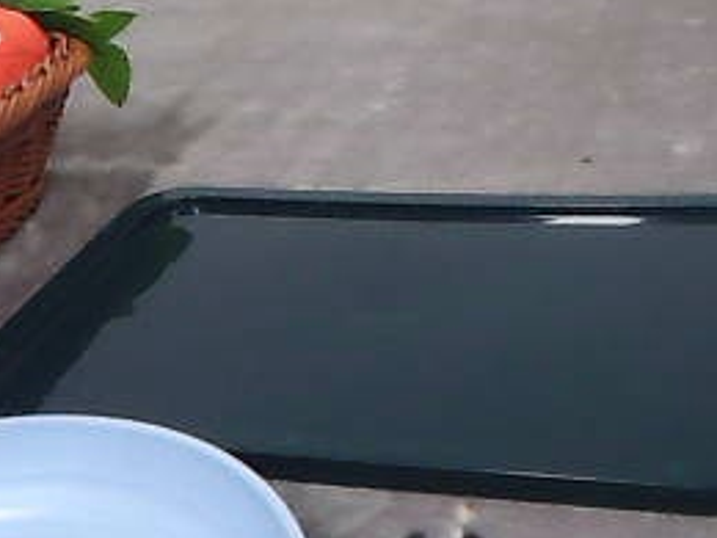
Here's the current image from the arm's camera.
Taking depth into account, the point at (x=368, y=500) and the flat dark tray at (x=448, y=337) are 0.075 metres apart.
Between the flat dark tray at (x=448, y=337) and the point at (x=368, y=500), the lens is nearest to the point at (x=368, y=500).
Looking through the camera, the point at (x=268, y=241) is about 0.474 metres away.
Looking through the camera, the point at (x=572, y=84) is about 0.570 metres away.
